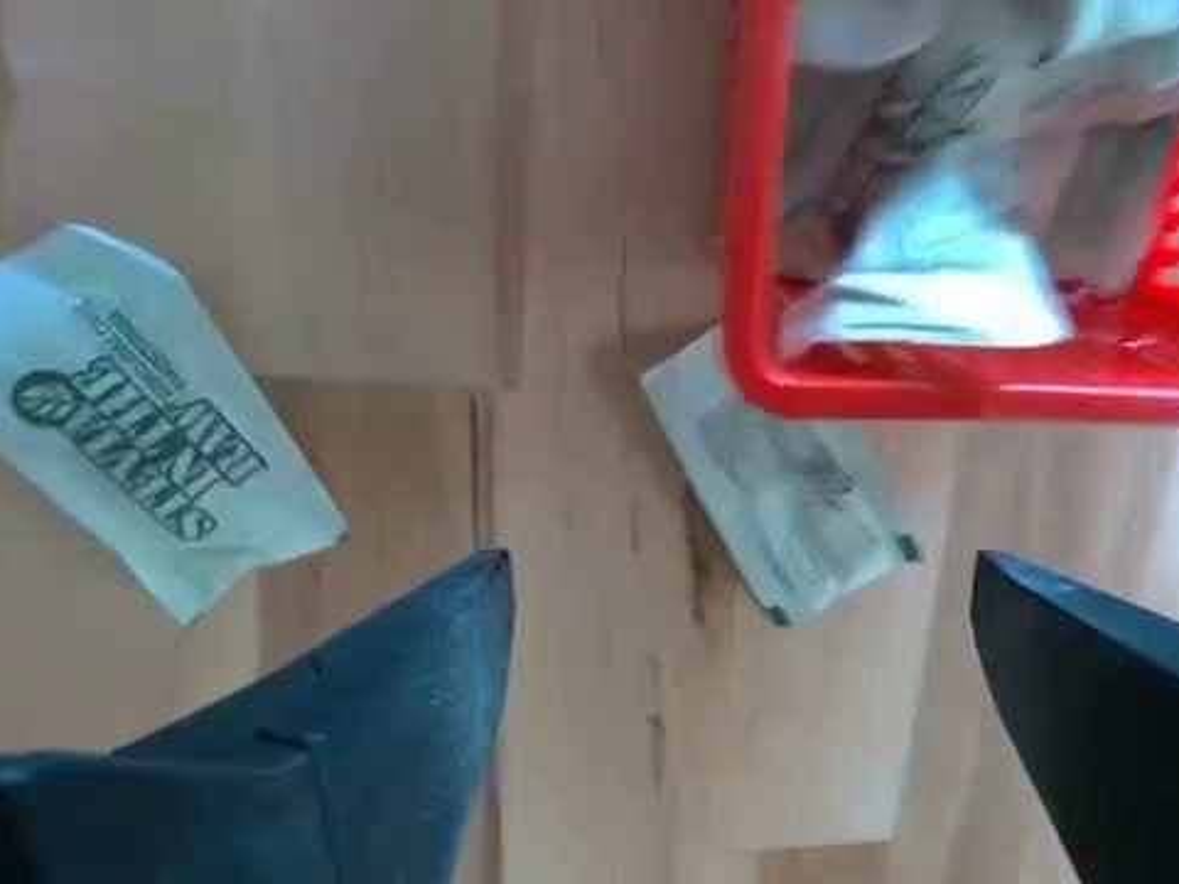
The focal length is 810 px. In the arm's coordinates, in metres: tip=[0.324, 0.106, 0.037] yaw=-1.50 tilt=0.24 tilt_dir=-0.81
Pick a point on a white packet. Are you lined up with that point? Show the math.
White packet: at (62, 345)
Where the gripper would land: (693, 503)
Gap right in the image ~ -0.095 m
Gap up in the image ~ 0.031 m
Image right, in the arm's axes = (cos(yaw), sin(yaw)) = (cos(-1.50), sin(-1.50)) = (0.071, -0.997)
Image up, in the arm's axes = (-sin(yaw), cos(yaw)) = (0.997, 0.071)
Move = gap right * image right + gap up * image up = -0.095 * (0.071, -0.997) + 0.031 * (0.997, 0.071) = (0.024, 0.097) m
New position = tip + move = (0.324, 0.106) + (0.024, 0.097) = (0.348, 0.203) m
Distance to move = sqrt(0.024**2 + 0.097**2) = 0.100 m
Lined up (within 0.02 m)? 0.100 >= 0.02, so no
